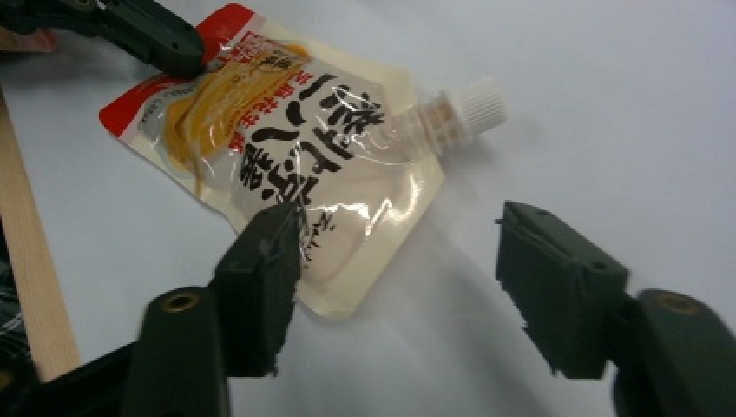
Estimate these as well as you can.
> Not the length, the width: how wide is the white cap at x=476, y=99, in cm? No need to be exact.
2 cm
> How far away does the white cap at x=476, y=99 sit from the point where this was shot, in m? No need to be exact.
0.13 m
